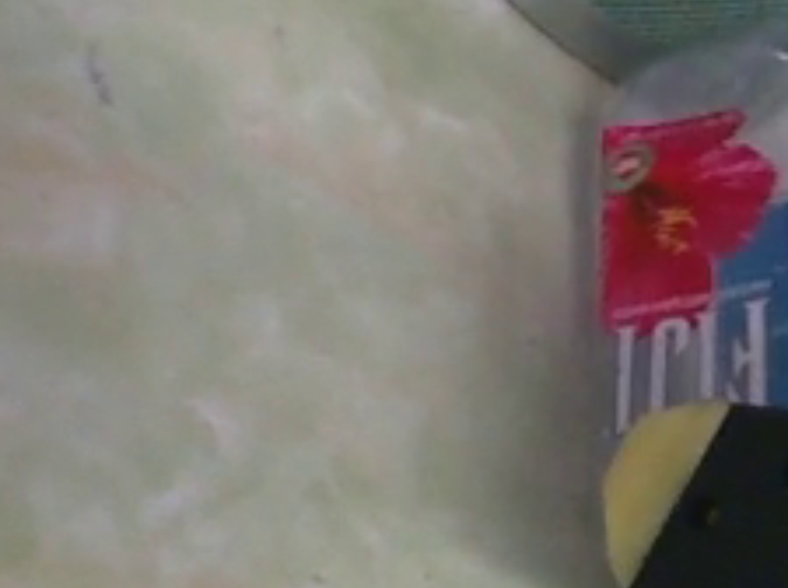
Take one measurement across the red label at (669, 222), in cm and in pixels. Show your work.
True size ~ 3.1 cm
Edge pixels: (604, 222), (758, 222)
Size in the image = 758 - 604 = 154 px
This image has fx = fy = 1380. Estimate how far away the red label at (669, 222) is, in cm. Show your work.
Distance from the camera = focal length * true size / size in the image = 1380 * 3.1 / 154 = 27.8 cm
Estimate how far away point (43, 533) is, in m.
0.212
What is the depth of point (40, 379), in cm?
22.1
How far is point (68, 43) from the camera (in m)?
0.247
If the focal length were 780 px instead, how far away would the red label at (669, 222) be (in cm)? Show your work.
Distance from the camera = focal length * true size / size in the image = 780 * 3.1 / 154 = 15.7 cm
